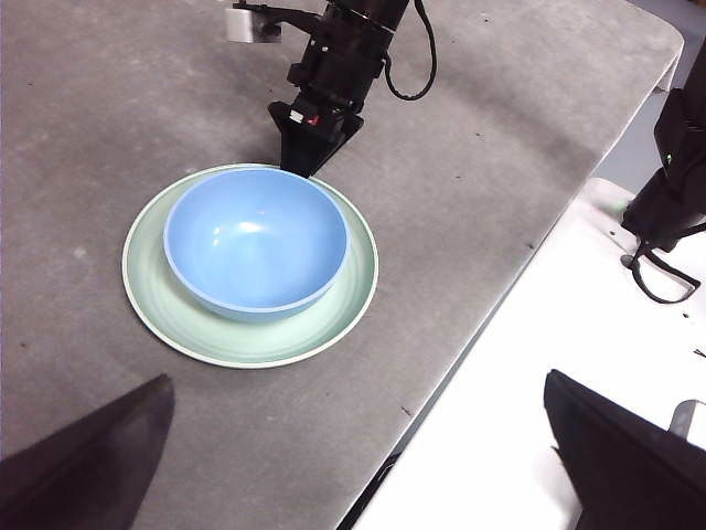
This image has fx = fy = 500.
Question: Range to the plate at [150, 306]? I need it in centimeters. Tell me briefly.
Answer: Close to 38.4 cm.

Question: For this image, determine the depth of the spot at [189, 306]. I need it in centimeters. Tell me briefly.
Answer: 39.6 cm from the camera.

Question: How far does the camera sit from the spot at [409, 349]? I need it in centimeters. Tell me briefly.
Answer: Roughly 40.8 cm.

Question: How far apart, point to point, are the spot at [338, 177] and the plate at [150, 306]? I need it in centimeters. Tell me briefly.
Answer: About 21.9 cm.

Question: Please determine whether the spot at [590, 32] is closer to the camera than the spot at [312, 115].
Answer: No.

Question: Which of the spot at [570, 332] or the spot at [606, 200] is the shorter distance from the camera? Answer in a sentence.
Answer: That would be the spot at [570, 332].

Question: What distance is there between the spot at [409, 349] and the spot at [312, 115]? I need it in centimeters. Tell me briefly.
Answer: About 21.4 cm apart.

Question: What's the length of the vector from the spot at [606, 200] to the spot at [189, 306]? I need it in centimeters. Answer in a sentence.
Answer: That's roughly 44.2 cm.

